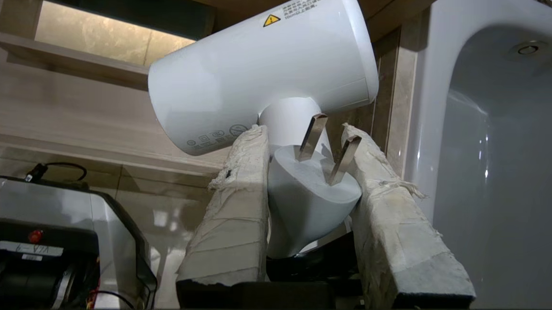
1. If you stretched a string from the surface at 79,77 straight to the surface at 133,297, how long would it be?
22.2 inches.
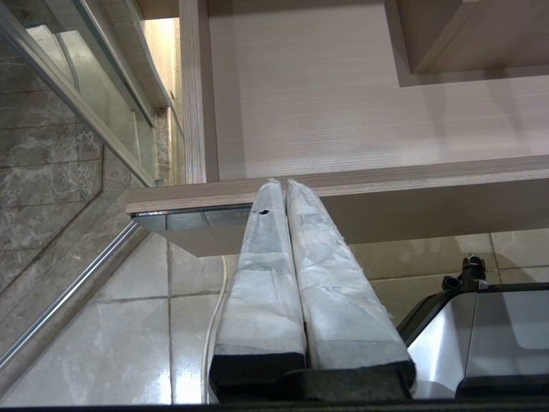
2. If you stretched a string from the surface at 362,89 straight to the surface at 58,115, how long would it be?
20.0 inches.
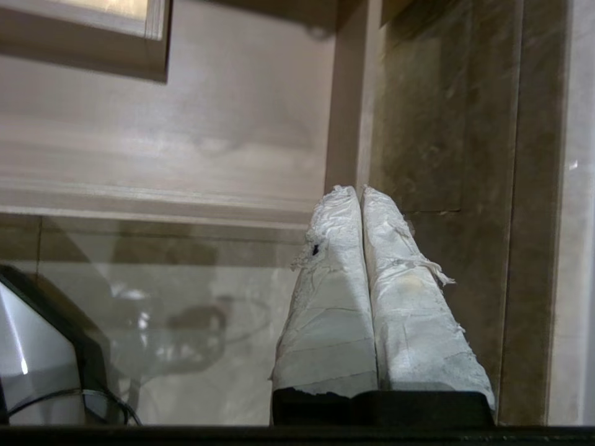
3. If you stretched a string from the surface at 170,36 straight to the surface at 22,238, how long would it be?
18.3 inches.
